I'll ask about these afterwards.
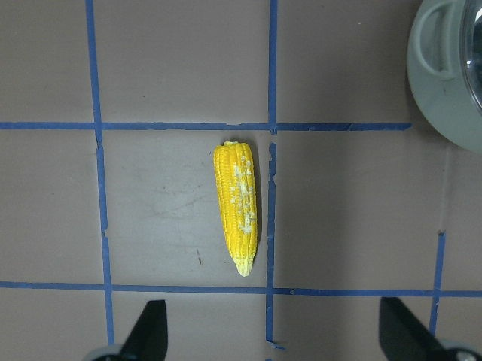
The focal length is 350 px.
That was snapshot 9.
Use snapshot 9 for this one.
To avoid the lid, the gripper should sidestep left.
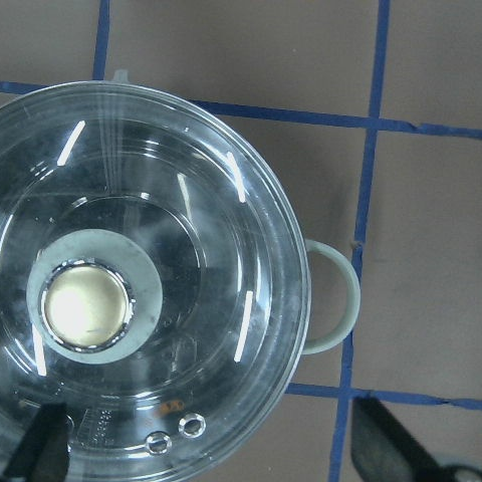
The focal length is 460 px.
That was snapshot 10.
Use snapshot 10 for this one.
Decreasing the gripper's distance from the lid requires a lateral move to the left.
